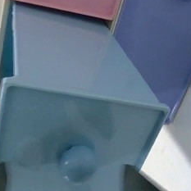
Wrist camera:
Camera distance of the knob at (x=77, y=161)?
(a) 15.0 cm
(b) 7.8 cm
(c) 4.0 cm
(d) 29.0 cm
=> a
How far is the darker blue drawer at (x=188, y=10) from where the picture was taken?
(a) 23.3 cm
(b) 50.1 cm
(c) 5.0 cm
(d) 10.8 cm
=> a
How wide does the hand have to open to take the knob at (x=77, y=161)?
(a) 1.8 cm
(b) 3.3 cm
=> a
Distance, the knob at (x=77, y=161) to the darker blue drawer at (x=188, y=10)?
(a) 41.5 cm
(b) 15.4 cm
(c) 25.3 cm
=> b
